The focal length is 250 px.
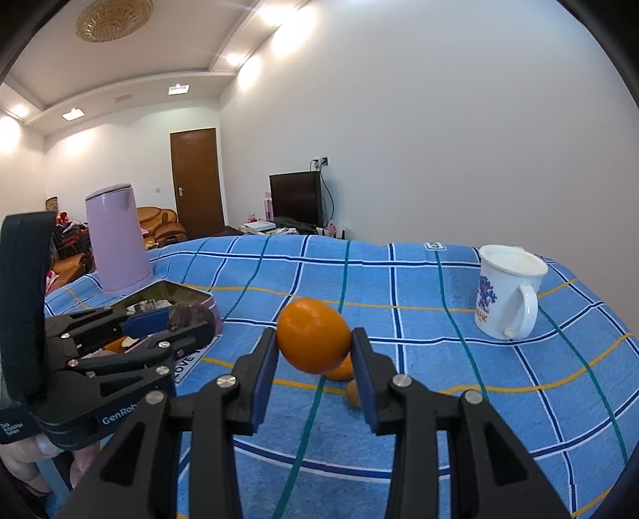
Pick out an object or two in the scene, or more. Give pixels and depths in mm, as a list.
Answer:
- kettle [118,239]: 381 mm
- cloth [399,288]: 352 mm
- passion fruit [191,313]: 169 mm
- mug [507,295]: 207 mm
- tin [187,293]: 323 mm

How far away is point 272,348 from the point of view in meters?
0.102

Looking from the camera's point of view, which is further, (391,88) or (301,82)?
(301,82)

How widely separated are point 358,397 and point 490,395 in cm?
12.4

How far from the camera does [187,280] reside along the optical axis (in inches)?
17.18

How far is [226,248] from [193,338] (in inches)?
13.72

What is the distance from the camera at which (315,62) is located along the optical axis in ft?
4.960

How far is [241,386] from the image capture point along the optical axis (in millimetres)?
74

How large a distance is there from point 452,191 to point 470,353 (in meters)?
1.159

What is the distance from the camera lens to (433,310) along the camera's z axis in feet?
1.015

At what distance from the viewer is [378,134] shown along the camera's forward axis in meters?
1.336

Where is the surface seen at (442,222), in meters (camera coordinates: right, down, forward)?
(0.712, -0.279, 1.186)

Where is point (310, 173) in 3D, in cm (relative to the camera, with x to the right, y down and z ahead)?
(-1.8, -77.3, 177.8)

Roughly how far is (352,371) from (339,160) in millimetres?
1772

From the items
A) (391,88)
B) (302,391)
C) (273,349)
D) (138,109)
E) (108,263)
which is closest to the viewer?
(273,349)

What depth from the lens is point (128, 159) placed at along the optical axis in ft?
9.839

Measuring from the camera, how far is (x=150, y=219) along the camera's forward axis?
3.210m

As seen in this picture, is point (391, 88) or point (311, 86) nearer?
point (391, 88)
